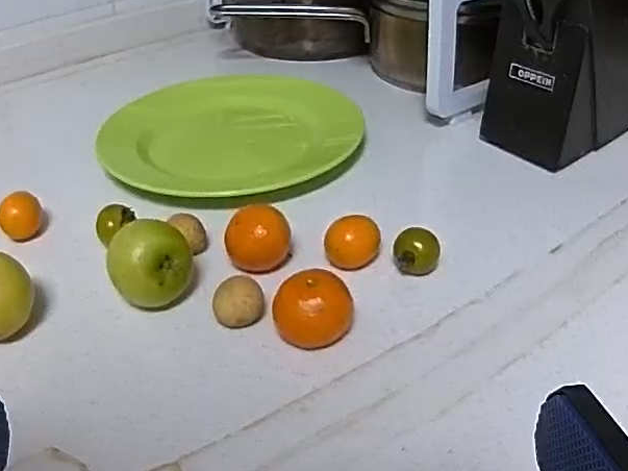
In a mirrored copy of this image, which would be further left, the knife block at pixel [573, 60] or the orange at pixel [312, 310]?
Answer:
The knife block
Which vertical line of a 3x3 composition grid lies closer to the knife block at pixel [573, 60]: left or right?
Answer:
Right
